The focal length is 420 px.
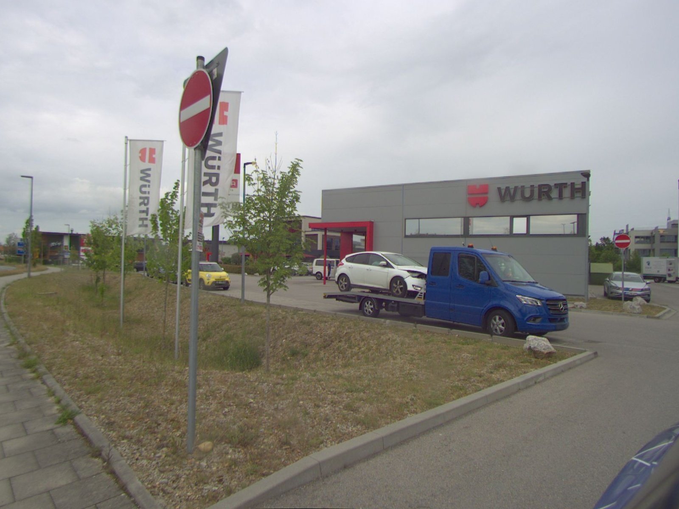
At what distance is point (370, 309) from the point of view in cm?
1416

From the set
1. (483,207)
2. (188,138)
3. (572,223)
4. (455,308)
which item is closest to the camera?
(188,138)

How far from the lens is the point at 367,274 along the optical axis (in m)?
14.3

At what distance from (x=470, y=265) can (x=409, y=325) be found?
7.70 ft

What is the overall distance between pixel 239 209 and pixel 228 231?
1.72 ft

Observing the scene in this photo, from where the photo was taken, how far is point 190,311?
61.7ft

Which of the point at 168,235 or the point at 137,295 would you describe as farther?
the point at 137,295

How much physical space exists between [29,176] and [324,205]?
69.8 feet

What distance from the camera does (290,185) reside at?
934cm

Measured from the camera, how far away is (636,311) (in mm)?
16029

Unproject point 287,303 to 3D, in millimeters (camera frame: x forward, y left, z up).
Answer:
(17608, 2210, -2001)

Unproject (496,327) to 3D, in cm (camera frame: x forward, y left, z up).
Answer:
(1073, -385, -172)

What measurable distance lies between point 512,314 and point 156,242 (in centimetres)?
1152

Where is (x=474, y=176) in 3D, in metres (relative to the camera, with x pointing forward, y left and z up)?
(26.04, -8.07, 4.54)

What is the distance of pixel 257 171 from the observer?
32.1 feet

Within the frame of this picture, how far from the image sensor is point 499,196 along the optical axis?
25.4m

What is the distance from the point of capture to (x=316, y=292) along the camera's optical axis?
2297 cm

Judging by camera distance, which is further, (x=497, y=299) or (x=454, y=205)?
(x=454, y=205)

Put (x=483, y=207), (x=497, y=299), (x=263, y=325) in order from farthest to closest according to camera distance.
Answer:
(x=483, y=207) → (x=263, y=325) → (x=497, y=299)

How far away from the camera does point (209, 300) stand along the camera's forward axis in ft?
64.1

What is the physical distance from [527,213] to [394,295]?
1502 centimetres

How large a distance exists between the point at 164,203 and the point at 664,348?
14.9 meters

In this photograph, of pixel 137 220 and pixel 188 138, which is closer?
pixel 188 138
